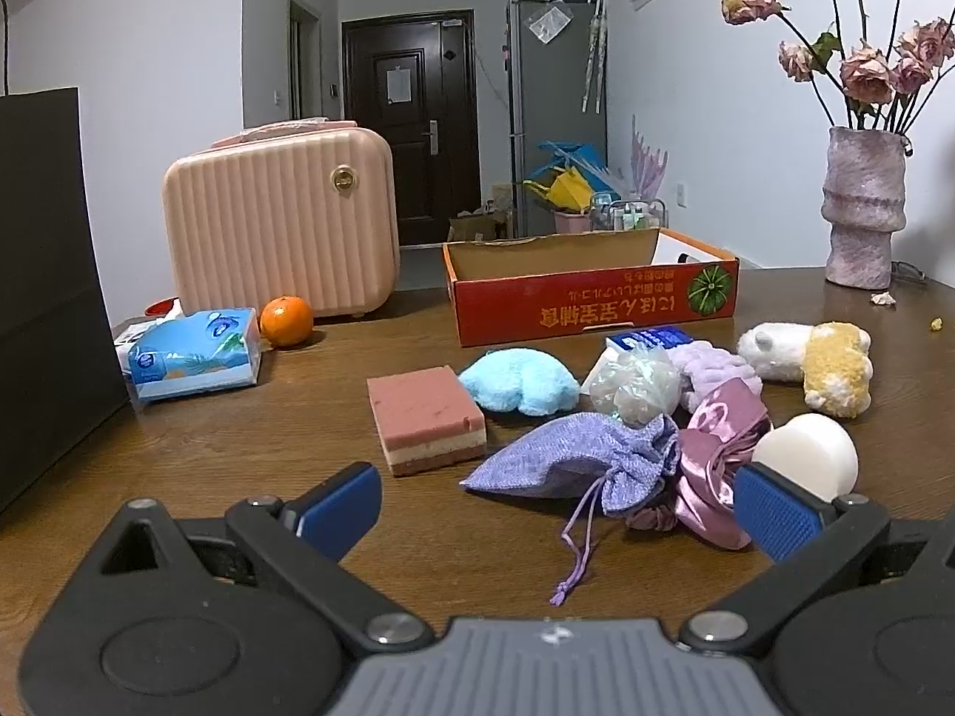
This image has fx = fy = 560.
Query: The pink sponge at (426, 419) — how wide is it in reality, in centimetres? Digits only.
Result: 7.1
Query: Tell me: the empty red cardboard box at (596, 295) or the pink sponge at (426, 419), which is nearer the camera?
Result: pink sponge
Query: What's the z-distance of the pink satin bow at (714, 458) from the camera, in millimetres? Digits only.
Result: 281
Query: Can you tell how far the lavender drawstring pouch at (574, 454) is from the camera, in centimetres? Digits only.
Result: 29.2
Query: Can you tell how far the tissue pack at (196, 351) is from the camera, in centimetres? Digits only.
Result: 45.4
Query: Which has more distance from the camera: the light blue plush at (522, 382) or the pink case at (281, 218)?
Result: pink case
